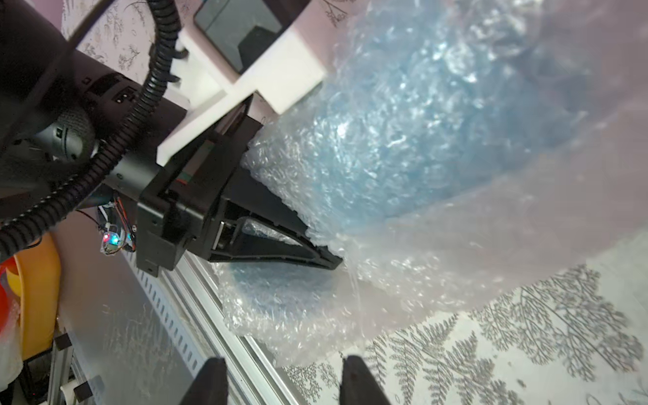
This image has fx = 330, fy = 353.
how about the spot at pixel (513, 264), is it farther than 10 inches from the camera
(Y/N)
N
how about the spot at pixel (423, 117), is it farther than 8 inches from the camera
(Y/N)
N
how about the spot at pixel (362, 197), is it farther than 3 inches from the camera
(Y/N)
Y
